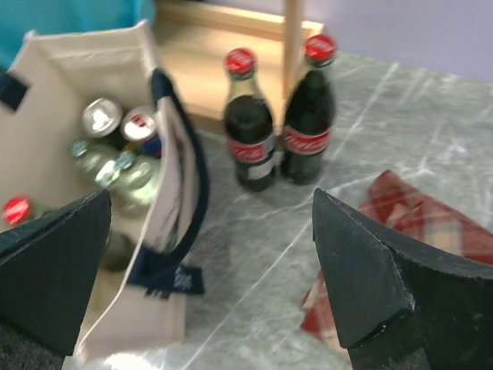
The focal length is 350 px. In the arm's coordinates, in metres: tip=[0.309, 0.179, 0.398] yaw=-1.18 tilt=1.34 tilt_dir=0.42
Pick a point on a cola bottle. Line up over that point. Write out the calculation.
Cola bottle: pixel (249, 130)
Spot straight below the gripper: (262, 288)
Offset right in the picture ≈ 0.003 m
Offset up in the picture ≈ 0.147 m
Picture right, in the arm's axes = (cos(yaw), sin(yaw)) = (cos(-1.18), sin(-1.18)) = (0.381, -0.925)
Picture up, in the arm's axes = (-sin(yaw), cos(yaw)) = (0.925, 0.381)
Move = offset right × picture right + offset up × picture up = 0.003 × (0.381, -0.925) + 0.147 × (0.925, 0.381) = (0.137, 0.053) m
New position = tip + move = (0.309, 0.179) + (0.137, 0.053) = (0.446, 0.232) m
Distance to move = √(0.137² + 0.053²) = 0.147 m
Lined up before the move (within 0.02 m)? 0.147 ≥ 0.02, so no
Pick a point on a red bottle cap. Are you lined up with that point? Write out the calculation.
Red bottle cap: pixel (16, 210)
Spot straight below the gripper: (262, 288)
Offset right in the picture ≈ -0.212 m
Offset up in the picture ≈ 0.047 m
Picture right, in the arm's axes = (cos(yaw), sin(yaw)) = (cos(-1.18), sin(-1.18)) = (0.381, -0.925)
Picture up, in the arm's axes = (-sin(yaw), cos(yaw)) = (0.925, 0.381)
Move = offset right × picture right + offset up × picture up = -0.212 × (0.381, -0.925) + 0.047 × (0.925, 0.381) = (-0.037, 0.214) m
New position = tip + move = (0.309, 0.179) + (-0.037, 0.214) = (0.272, 0.393) m
Distance to move = √((-0.037)² + 0.214²) = 0.217 m
Lined up (within 0.02 m)? 0.217 ≥ 0.02, so no
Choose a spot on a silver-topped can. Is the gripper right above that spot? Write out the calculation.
Silver-topped can: pixel (139, 129)
Spot straight below the gripper: (262, 288)
Offset right in the picture ≈ -0.150 m
Offset up in the picture ≈ 0.194 m
Picture right, in the arm's axes = (cos(yaw), sin(yaw)) = (cos(-1.18), sin(-1.18)) = (0.381, -0.925)
Picture up, in the arm's axes = (-sin(yaw), cos(yaw)) = (0.925, 0.381)
Move = offset right × picture right + offset up × picture up = -0.150 × (0.381, -0.925) + 0.194 × (0.925, 0.381) = (0.122, 0.213) m
New position = tip + move = (0.309, 0.179) + (0.122, 0.213) = (0.431, 0.392) m
Distance to move = √(0.122² + 0.213²) = 0.245 m
Lined up (within 0.02 m)? 0.245 ≥ 0.02, so no
